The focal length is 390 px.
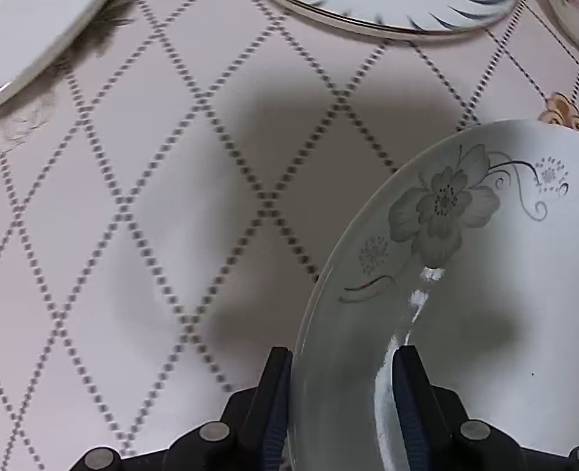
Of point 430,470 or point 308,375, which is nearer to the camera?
point 430,470

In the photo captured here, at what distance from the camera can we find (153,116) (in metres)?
0.186

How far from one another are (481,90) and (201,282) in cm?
17.8

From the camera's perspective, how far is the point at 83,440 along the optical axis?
0.150 m

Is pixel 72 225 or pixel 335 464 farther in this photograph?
pixel 72 225

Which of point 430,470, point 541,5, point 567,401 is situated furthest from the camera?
point 541,5

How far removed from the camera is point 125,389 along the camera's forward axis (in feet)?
0.511

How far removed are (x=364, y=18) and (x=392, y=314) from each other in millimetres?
169

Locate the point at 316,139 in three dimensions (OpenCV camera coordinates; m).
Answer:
(0.012, -0.045, 0.180)

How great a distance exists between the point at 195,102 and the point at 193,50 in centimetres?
3.7

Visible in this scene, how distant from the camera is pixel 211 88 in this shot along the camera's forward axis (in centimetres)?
18.9

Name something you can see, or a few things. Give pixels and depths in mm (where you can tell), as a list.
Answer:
- table [114, 236]: 170 mm
- grey flower [443, 206]: 131 mm
- white plate [13, 13]

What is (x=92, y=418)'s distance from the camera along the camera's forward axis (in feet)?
0.500

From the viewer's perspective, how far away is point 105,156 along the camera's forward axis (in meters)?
0.182

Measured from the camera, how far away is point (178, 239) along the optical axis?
16.9 cm

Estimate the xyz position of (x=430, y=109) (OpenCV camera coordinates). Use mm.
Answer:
(71, -66, 185)

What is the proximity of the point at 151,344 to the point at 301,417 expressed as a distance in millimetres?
84

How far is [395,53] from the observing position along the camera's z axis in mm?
194
